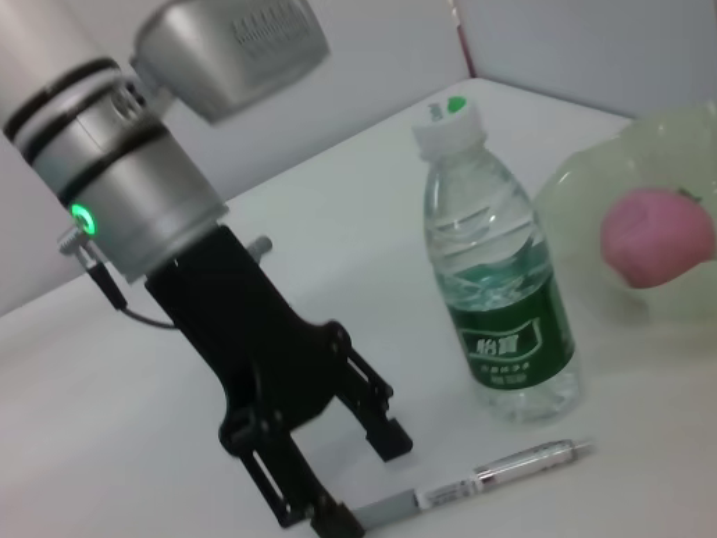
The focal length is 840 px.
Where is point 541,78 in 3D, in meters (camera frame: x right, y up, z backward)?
(0.183, 0.190, -0.843)

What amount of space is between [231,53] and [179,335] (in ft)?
1.25

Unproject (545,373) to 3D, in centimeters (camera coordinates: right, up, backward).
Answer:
(9.8, -5.5, -43.7)

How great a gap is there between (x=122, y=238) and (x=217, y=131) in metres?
0.56

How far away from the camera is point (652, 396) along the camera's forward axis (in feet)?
1.45

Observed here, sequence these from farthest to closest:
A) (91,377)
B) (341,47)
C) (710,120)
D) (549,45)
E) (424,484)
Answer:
1. (341,47)
2. (549,45)
3. (91,377)
4. (710,120)
5. (424,484)

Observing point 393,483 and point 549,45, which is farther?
point 549,45

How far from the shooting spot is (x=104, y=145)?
354 mm

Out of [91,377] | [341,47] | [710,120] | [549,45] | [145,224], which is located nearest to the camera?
[145,224]

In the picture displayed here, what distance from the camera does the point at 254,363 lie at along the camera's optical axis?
37.4cm

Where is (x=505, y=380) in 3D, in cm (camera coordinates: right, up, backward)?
(7.7, -5.9, -44.0)

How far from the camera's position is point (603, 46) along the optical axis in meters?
0.72

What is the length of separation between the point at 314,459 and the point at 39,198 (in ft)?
1.61

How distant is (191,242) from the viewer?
14.35 inches

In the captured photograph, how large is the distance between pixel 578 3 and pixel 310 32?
420 mm

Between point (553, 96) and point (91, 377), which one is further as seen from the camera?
point (553, 96)

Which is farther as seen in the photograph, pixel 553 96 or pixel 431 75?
pixel 431 75

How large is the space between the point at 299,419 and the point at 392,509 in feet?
0.29

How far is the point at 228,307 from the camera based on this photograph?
1.220 feet

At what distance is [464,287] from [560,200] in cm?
18.1

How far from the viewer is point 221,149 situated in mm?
908

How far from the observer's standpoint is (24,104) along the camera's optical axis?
1.141ft

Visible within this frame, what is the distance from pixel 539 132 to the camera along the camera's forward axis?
774 mm
